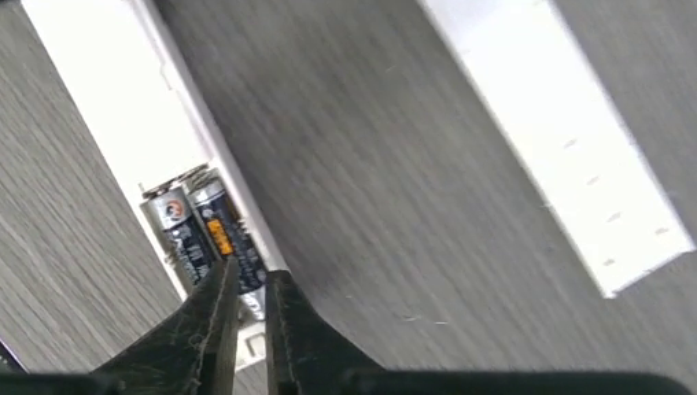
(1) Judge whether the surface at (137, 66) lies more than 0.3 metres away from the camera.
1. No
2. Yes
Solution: 1
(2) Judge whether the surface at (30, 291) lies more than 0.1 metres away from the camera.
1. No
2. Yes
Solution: 2
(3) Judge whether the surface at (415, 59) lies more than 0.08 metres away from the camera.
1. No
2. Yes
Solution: 2
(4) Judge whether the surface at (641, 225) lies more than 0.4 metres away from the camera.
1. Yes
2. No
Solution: 2
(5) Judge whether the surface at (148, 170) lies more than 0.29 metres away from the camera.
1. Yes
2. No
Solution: 2
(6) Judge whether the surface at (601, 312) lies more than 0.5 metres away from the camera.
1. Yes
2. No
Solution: 2
